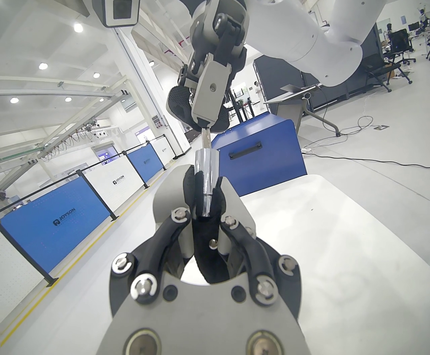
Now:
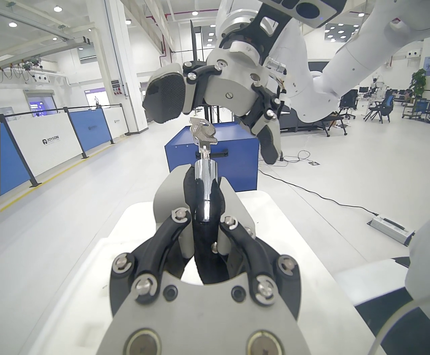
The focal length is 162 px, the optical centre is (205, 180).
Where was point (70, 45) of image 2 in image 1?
[114, 101]
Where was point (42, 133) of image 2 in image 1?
[112, 176]
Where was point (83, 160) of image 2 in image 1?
[146, 189]
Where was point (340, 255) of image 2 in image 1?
out of view
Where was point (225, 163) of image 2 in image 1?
[261, 156]
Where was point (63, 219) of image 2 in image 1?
[139, 242]
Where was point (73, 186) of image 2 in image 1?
[142, 213]
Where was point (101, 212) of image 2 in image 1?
hidden
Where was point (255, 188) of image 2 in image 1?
[305, 173]
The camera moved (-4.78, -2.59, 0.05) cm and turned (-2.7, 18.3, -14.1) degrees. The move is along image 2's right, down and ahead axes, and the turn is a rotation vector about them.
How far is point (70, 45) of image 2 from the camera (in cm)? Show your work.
Match in image 1: (114, 101)
Lens distortion: too large to triangulate
Depth by eye ≈ 423.7 cm
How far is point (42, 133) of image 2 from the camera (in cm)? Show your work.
Match in image 1: (112, 176)
Lens distortion: too large to triangulate
Depth by eye ≈ 278.3 cm
